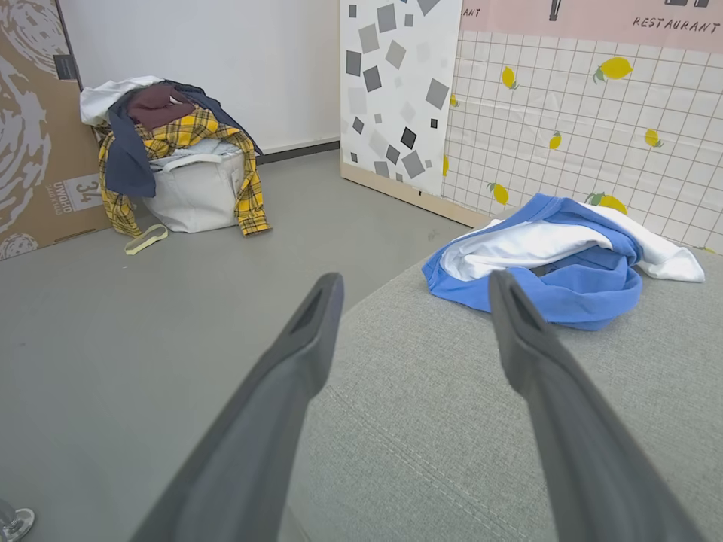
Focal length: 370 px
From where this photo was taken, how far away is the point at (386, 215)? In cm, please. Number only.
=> 137.5
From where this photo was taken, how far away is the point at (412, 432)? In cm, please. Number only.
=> 26.9
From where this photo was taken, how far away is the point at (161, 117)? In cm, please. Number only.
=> 106.2
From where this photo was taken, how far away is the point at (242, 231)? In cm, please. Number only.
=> 127.7
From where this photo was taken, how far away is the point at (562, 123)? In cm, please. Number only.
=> 93.8
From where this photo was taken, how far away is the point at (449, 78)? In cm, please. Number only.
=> 111.6
